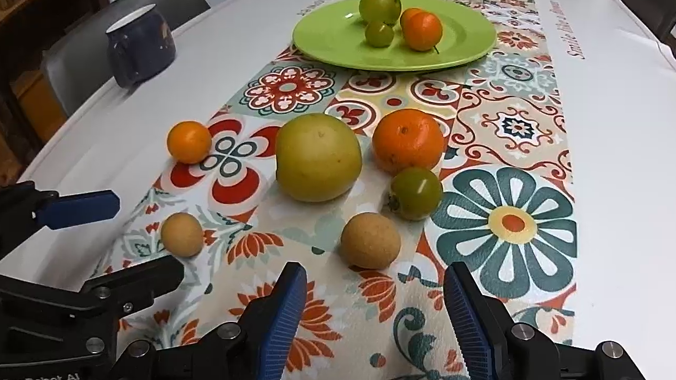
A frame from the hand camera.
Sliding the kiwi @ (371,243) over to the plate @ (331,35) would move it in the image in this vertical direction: up.
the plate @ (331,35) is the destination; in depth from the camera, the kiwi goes farther
